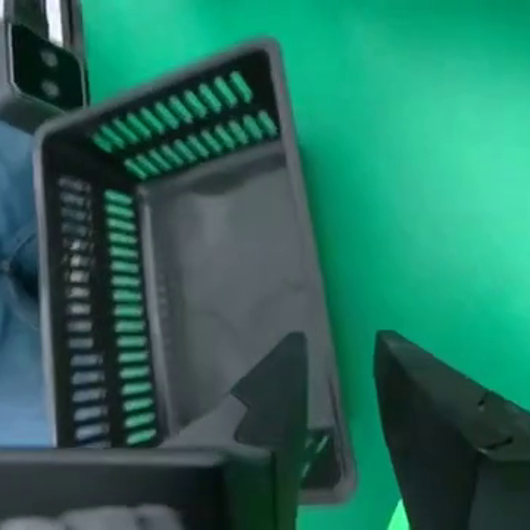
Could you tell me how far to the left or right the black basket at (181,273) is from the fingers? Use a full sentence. The lateral shift required before the jaws line up with the black basket at (181,273) is 0.064m to the left.
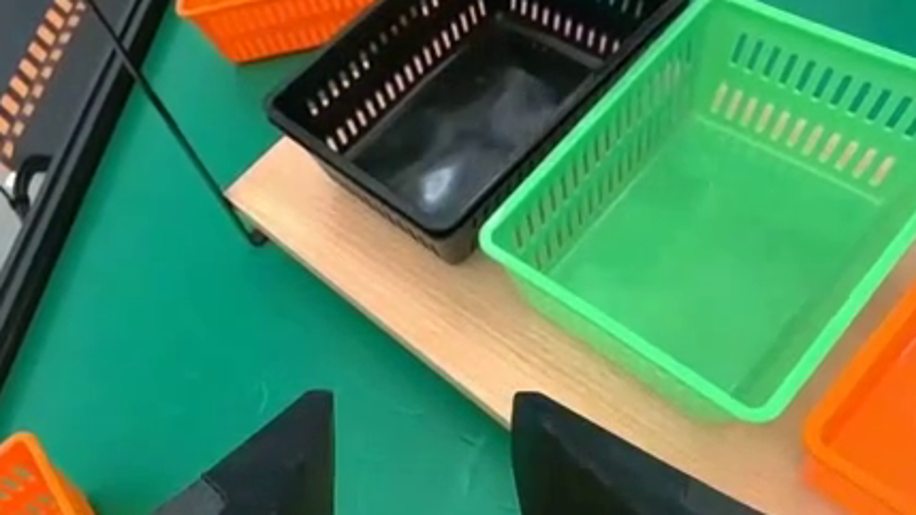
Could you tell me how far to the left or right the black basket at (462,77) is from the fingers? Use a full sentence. The lateral shift required before the jaws line up with the black basket at (462,77) is 0.043m to the right.
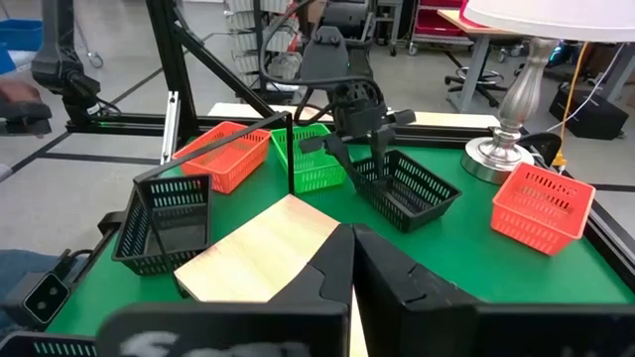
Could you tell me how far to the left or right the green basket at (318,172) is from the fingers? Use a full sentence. The lateral shift required before the jaws line up with the green basket at (318,172) is 0.010m to the left.
